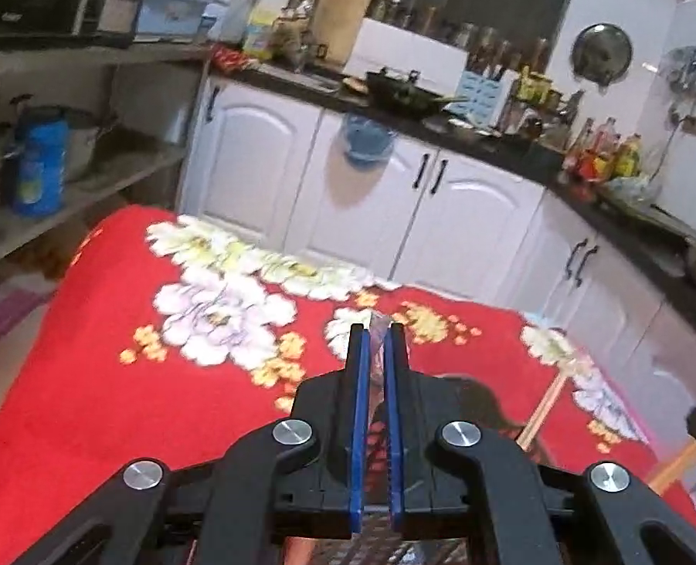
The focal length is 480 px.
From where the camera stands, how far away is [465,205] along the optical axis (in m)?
1.587

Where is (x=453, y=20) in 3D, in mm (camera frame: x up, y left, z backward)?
(1164, -465, -1863)

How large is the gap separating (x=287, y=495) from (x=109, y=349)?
0.432 metres

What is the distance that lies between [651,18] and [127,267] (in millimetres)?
2323

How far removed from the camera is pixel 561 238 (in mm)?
1352

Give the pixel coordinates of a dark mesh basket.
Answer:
(375, 553)

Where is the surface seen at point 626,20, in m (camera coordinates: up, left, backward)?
(1.167, -1.274, -1.658)

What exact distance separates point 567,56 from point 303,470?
7.307 feet

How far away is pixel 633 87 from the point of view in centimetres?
177.5

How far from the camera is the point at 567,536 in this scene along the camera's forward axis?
6.8 centimetres

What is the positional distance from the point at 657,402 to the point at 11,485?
962 millimetres

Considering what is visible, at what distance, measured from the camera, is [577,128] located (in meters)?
1.853

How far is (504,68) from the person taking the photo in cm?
185.8

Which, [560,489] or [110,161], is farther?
[110,161]

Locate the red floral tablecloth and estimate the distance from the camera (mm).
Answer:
[89, 414], 362 mm

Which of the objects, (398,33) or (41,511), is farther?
(398,33)

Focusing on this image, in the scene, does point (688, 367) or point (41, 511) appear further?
point (688, 367)

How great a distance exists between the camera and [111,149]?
4.264 ft

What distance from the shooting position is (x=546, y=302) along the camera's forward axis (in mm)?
1349
